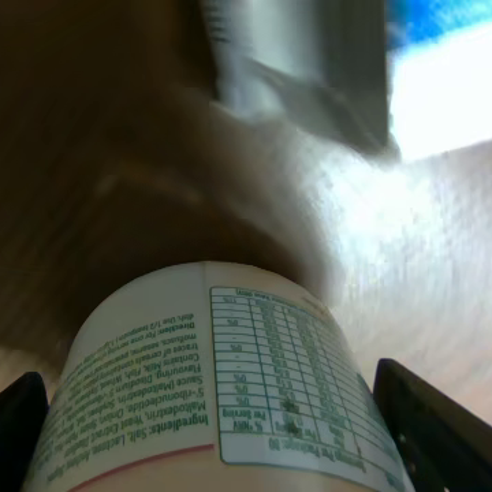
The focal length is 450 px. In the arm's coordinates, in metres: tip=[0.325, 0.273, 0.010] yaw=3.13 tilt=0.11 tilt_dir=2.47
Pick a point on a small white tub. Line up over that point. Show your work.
Small white tub: pixel (215, 357)
Going straight down, the gripper lands at: (198, 342)
Offset right in the image ~ 0.001 m
Offset up in the image ~ 0.026 m, ignoring height (the point only appears below the landing spot because of the viewpoint)
Image right, in the arm's axes = (cos(yaw), sin(yaw)) = (cos(3.13), sin(3.13)) = (-1.000, 0.012)
Image up, in the arm's axes = (-sin(yaw), cos(yaw)) = (-0.012, -1.000)
Move = offset right * image right + offset up * image up = 0.001 * (-1.000, 0.012) + 0.026 * (-0.012, -1.000) = (-0.001, -0.026) m
Target = tip + move = (0.325, 0.273) + (-0.001, -0.026) = (0.324, 0.247) m
Length of the move = sqrt((-0.001)**2 + (-0.026)**2) = 0.026 m
Lined up already (within 0.02 m)? 0.026 >= 0.02, so no
